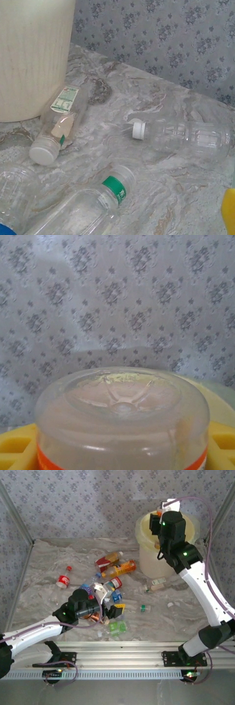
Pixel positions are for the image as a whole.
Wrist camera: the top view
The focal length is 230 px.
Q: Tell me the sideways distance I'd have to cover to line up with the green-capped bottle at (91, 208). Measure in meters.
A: 0.018 metres to the left.
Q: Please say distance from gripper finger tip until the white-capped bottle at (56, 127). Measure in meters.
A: Looks like 0.275 metres.
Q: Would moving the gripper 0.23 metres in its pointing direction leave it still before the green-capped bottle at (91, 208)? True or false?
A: False.
